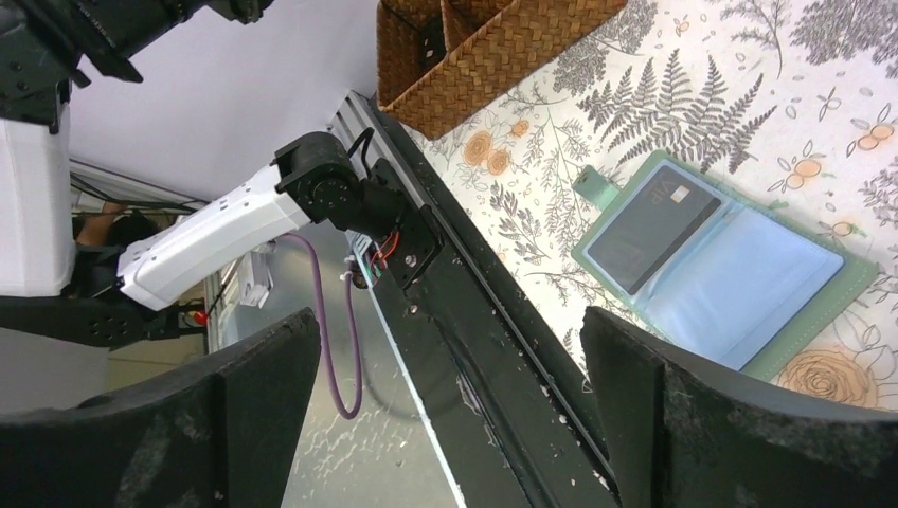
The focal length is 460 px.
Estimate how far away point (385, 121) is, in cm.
66.4
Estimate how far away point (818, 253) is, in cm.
25.3
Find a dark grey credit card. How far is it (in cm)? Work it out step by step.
Pixel: (668, 209)
Opposite edges: (606, 272), (694, 182)
Apparent span = √((694 - 606)² + (272 - 182)²) = 126 px
Real span ≈ 8.6 cm
Distance from the camera = focal length · real span / apparent span = 460 · 8.6 / 126 = 31.4 cm
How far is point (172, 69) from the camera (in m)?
0.63
